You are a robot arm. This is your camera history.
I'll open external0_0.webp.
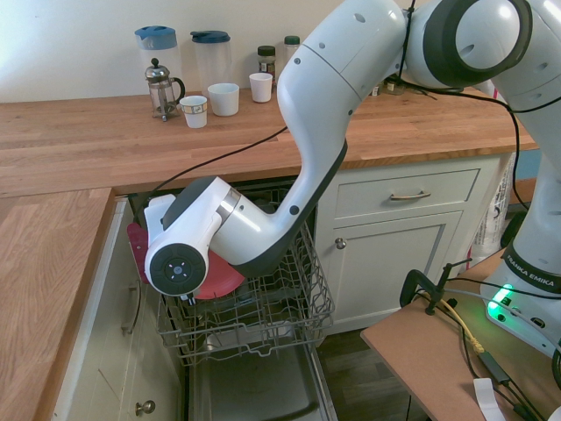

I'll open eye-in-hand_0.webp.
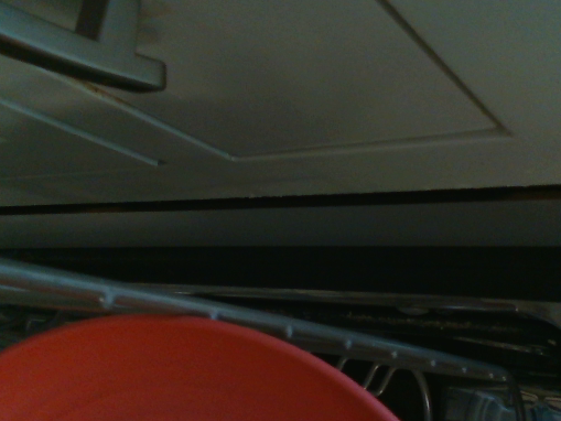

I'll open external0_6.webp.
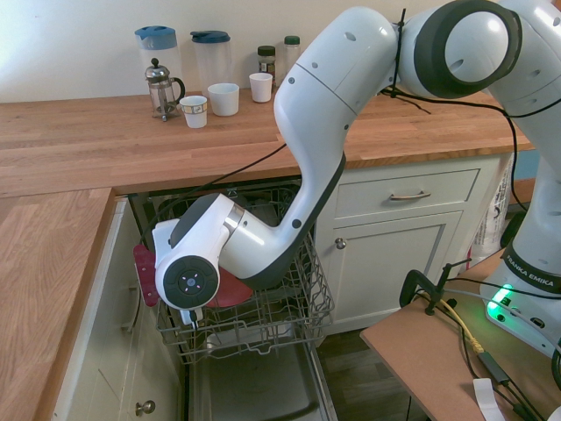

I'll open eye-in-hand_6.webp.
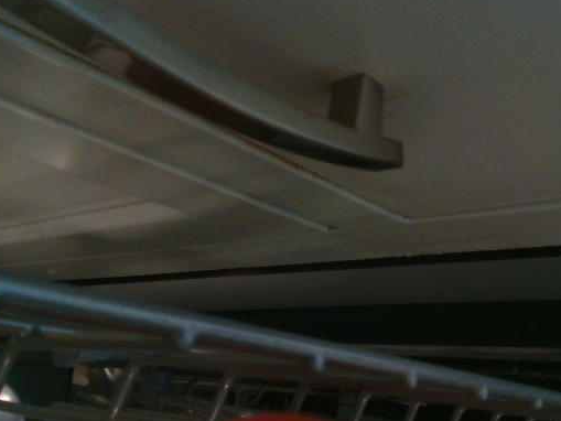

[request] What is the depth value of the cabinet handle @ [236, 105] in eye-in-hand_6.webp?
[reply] 6 inches
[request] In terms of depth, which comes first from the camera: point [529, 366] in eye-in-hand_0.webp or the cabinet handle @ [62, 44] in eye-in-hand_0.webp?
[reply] the cabinet handle @ [62, 44] in eye-in-hand_0.webp
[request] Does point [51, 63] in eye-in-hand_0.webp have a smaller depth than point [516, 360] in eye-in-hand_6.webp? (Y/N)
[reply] Y
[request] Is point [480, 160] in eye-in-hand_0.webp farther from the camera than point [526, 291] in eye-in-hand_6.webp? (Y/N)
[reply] N
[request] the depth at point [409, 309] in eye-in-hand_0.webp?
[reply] 14 inches
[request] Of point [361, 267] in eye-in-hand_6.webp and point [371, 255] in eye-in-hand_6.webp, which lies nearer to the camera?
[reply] point [371, 255] in eye-in-hand_6.webp
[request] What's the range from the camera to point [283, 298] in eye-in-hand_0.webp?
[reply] 16 inches
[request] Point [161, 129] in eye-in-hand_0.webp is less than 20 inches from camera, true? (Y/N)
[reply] Y
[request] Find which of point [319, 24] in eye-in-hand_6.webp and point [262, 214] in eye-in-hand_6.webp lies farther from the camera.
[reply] point [262, 214] in eye-in-hand_6.webp
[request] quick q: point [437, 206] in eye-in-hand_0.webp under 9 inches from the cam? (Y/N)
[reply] N
